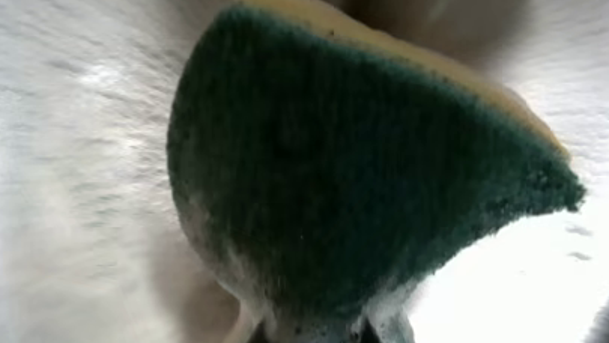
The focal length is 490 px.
Quick one: depth of point column 71, row 69? No need to be exact.
Answer: About 11 centimeters.
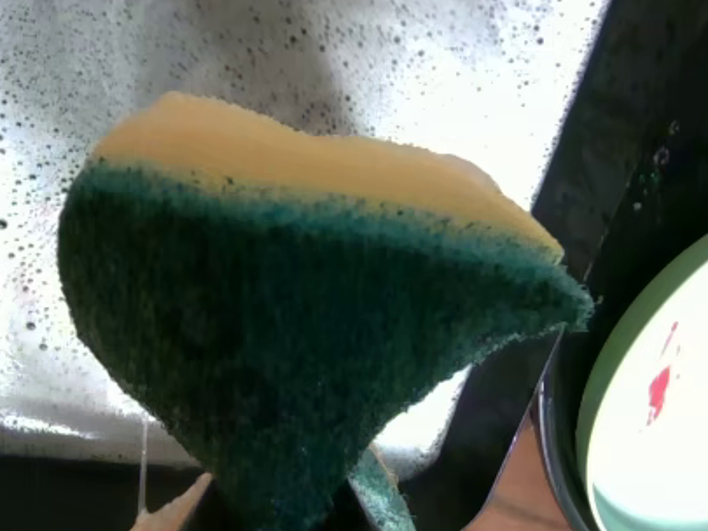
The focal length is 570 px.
Quick one: depth of the sponge near column 292, row 353? No need to be exact.
Answer: About 7 centimeters.
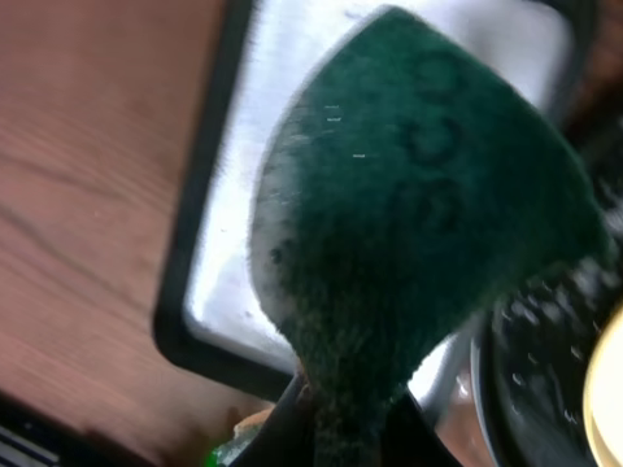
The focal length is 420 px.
Quick one: depth of the dark green sponge near column 422, row 221? No need to be exact.
Answer: About 7 centimeters.
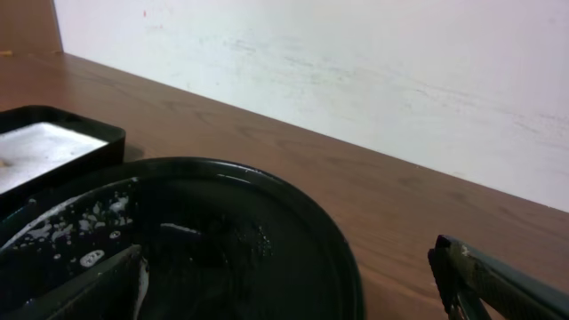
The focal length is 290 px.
Quick one: depth of the small rectangular dark-rimmed tray near column 44, row 147? No need to be exact.
Answer: About 41 centimeters.
